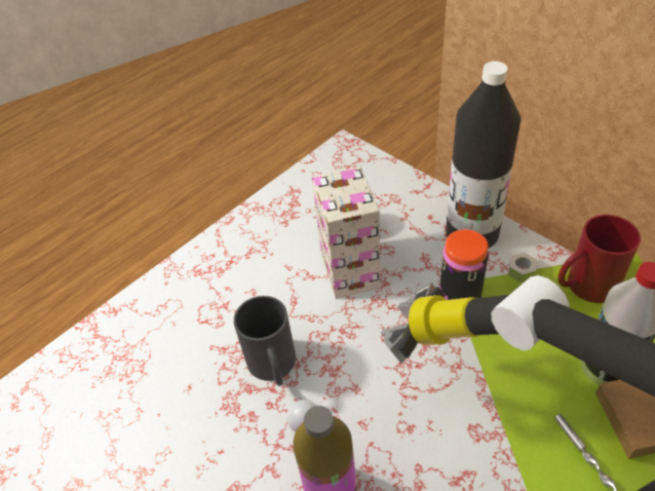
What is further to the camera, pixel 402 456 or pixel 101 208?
pixel 101 208

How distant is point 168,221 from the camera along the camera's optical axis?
2105 mm

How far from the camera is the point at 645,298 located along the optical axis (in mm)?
734

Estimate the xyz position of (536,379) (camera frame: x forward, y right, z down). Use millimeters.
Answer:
(871, 285, 182)

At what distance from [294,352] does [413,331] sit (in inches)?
8.49

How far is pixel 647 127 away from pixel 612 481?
695 millimetres

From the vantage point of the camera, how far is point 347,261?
927mm

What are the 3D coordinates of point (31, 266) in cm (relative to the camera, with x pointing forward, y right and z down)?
(201.7, -91.9, 6.5)

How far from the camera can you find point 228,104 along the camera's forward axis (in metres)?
2.51

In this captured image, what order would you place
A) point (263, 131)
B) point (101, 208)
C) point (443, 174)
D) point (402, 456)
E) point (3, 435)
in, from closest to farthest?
point (402, 456), point (3, 435), point (443, 174), point (101, 208), point (263, 131)

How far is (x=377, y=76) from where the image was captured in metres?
2.56

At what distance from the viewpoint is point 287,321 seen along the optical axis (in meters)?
0.84

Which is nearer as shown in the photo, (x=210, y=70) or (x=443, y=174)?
(x=443, y=174)

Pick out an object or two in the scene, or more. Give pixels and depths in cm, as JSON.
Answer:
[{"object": "mug", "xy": [597, 263], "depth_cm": 88.7}, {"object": "nut", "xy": [524, 262], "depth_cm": 99.4}, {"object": "bottle", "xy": [325, 452], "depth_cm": 67.3}]

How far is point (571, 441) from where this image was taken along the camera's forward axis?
80.2 centimetres

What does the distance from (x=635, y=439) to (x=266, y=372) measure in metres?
0.47

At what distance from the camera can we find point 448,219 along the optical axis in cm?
102.2

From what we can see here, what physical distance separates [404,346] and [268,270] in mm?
344
